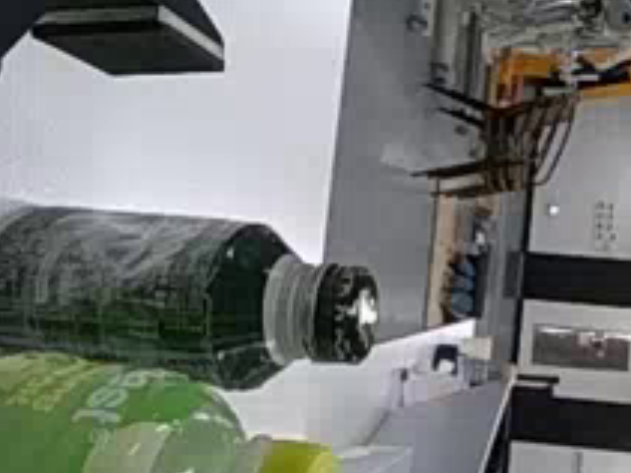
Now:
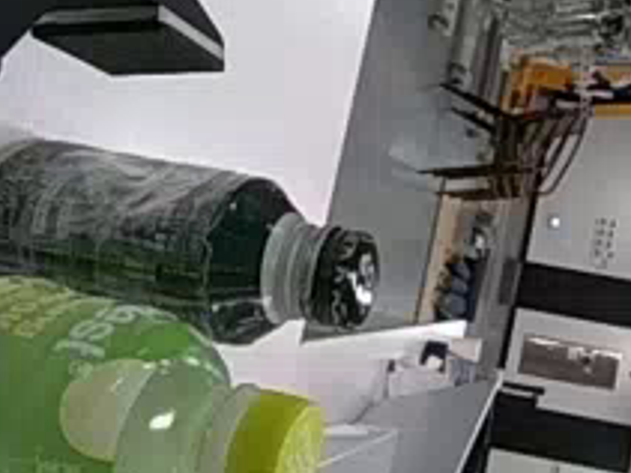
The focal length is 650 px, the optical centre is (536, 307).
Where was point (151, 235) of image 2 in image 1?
[150, 293]
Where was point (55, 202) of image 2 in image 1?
[54, 270]
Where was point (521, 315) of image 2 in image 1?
[529, 307]
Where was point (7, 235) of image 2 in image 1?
[11, 306]
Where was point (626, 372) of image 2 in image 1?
out of view
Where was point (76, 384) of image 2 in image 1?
[96, 452]
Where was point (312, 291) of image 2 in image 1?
[315, 331]
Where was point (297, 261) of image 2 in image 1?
[297, 303]
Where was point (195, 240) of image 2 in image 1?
[195, 295]
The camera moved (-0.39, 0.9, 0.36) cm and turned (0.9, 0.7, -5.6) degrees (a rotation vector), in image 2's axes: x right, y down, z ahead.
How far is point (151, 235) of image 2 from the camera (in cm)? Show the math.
In image 1: (150, 293)
Lens distortion: small
With the camera's turn undone = (150, 293) rotated by (-0.9, -0.7, 5.6) degrees = (142, 265)
Shift in y = 265 - 235 = 30 px
Pixels from centre = 265 - 307 = -42 px
Depth = (focal length * move down - pixels from centre * move ahead) / shift = (650 * 0.9 - (-42) * 0.36) / 30 = (585 - (-15.12)) / 30 = 600.12 / 30 = 20.0 cm
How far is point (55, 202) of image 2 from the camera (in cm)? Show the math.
In image 1: (54, 270)
Lens distortion: too large to triangulate
Depth ≈ 20.5 cm
